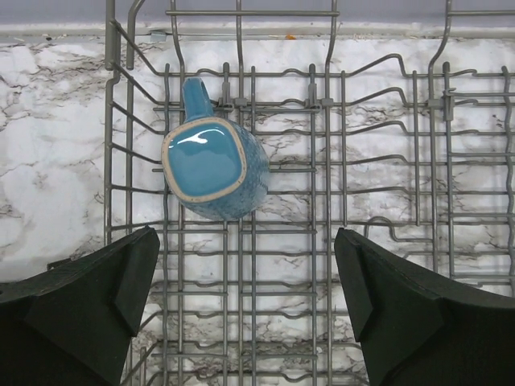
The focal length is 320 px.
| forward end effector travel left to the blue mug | 5.6 cm. |
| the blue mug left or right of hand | Left. |
